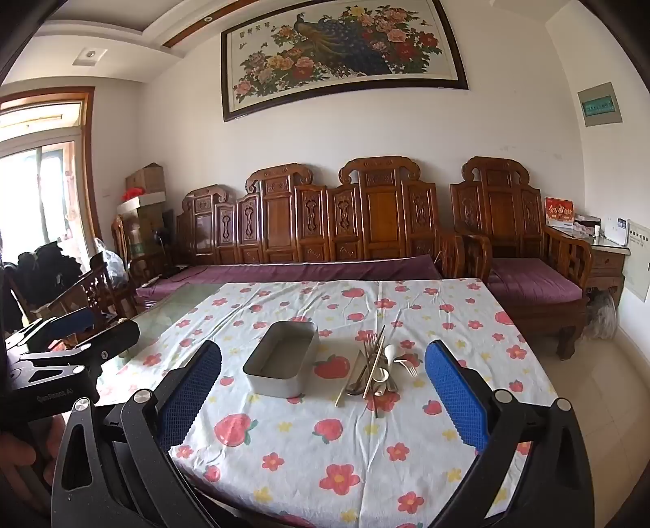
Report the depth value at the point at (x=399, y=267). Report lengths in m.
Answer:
Roughly 1.344 m.
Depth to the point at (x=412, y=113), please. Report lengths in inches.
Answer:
Roughly 51.3 in.
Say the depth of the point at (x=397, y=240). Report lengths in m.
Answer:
Roughly 1.499 m.
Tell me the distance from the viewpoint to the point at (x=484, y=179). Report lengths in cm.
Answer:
Roughly 127.2 cm.
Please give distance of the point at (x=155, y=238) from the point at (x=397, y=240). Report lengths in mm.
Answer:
Roughly 1819 mm.
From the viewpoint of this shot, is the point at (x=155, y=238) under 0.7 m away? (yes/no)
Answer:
No.
